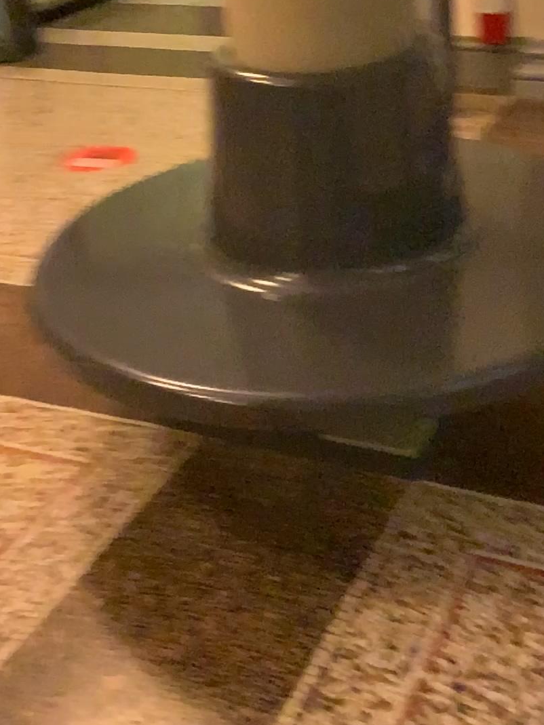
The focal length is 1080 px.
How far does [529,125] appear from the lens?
4.24 meters

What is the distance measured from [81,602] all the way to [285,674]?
44 cm

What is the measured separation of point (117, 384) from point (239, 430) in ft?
0.85

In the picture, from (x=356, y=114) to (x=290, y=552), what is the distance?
2.85ft

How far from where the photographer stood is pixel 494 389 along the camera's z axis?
188cm

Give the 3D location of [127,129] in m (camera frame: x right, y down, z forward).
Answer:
(-0.62, -1.00, 4.61)

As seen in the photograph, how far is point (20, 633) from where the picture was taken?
81.6 inches

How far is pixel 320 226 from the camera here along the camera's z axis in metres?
2.13

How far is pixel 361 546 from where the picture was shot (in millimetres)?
2180

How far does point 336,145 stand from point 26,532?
1.03 m

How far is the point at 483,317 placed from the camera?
2.02 m

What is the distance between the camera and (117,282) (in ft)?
7.59

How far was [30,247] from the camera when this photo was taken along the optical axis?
12.0ft

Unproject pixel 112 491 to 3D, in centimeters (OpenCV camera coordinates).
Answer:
(-35, 28, 243)

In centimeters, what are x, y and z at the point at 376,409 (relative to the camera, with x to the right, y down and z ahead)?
(18, 8, 185)

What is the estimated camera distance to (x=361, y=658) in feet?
6.32
